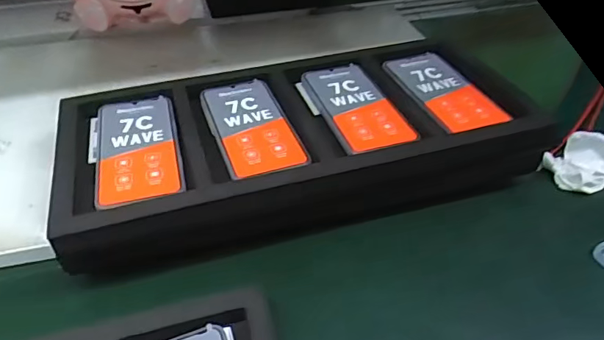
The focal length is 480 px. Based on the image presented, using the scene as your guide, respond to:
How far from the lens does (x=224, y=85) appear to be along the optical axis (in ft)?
1.828

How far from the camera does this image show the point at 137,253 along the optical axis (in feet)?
1.504

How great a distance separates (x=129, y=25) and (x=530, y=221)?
0.702 metres

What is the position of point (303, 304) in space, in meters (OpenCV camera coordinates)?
(0.002, 0.131, 0.468)

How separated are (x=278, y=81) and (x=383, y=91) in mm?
124

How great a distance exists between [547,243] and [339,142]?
225 millimetres

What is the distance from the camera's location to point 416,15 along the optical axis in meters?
0.881

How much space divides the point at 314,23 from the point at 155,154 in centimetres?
47.4

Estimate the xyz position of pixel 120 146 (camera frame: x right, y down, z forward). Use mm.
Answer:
(-181, -24, 477)

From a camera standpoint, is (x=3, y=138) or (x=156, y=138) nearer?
(x=156, y=138)

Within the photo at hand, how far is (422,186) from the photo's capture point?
1.557ft

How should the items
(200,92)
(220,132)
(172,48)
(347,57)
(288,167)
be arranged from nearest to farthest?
(288,167) < (220,132) < (200,92) < (347,57) < (172,48)

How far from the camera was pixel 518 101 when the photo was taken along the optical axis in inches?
20.54

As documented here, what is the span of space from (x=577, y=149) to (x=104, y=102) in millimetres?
519

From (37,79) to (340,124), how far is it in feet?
1.573

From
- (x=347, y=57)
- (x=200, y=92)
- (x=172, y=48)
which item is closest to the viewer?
(x=200, y=92)

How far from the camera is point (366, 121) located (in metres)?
0.504

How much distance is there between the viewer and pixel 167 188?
434 mm

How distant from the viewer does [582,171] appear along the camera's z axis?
0.507 metres

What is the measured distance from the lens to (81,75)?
0.719m

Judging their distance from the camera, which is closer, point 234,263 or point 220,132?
point 234,263

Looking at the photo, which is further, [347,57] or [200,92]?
[347,57]

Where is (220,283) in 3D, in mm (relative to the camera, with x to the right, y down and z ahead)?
(-73, 102, 431)
